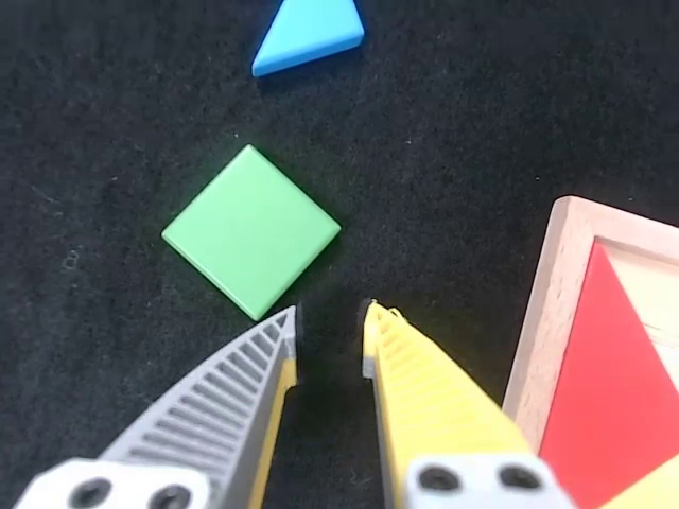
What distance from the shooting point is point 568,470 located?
0.14m

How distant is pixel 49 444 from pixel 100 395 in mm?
18

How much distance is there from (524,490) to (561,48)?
138mm

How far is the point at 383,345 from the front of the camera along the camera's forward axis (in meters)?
0.12

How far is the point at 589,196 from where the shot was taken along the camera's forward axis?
0.15 meters

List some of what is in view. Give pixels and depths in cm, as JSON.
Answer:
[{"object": "green square", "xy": [251, 229], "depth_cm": 13.0}]

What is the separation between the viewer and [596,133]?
0.15 metres

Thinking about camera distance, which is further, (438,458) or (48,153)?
(48,153)

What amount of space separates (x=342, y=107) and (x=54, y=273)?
94 mm

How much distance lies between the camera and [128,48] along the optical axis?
13.9cm

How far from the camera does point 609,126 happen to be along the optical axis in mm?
156

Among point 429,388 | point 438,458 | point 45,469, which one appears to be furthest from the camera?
point 45,469

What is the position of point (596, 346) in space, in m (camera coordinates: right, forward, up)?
(0.080, 0.144, -0.029)

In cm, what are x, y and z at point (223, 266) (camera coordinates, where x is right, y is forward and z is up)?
(-2.8, 12.9, -0.5)

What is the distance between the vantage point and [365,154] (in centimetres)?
14.5

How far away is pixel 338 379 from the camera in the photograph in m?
0.14

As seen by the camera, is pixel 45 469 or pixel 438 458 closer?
pixel 438 458

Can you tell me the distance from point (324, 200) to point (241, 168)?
26 mm
